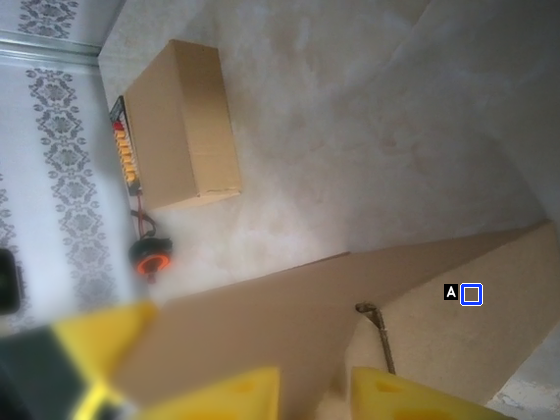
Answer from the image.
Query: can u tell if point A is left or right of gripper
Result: Right
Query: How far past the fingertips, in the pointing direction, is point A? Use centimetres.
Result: Approx. 4.8 cm
